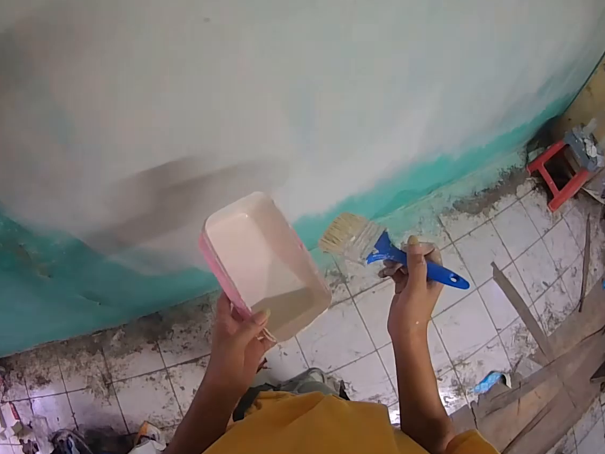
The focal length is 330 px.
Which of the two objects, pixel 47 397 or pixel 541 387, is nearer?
pixel 47 397

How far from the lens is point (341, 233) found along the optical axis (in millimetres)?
419

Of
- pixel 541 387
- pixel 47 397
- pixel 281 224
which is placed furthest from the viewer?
pixel 541 387

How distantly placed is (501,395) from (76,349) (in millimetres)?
2082

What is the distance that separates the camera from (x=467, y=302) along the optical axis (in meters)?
1.445

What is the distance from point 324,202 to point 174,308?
0.875 m

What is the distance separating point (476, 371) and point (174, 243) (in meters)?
1.454

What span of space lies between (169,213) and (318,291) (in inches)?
17.77

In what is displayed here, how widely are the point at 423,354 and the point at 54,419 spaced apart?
1703mm

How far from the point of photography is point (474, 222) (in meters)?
1.612

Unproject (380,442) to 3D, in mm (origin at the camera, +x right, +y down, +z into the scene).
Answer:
(89, 227, 287)

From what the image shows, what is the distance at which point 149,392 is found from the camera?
4.019 ft

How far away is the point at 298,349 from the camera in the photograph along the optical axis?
1.359 meters

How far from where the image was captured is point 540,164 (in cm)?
162.4

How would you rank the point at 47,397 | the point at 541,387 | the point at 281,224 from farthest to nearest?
the point at 541,387
the point at 47,397
the point at 281,224

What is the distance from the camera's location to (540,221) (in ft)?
5.322

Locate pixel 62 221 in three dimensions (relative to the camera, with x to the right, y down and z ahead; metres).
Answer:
(-0.510, -0.002, 0.570)

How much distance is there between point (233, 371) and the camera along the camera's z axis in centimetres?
35.6

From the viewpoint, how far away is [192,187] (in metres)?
0.671

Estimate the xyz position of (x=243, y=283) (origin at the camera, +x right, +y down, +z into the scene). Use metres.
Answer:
(-0.085, 0.083, 0.468)

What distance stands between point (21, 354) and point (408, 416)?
71.59 inches

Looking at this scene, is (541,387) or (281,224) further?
(541,387)
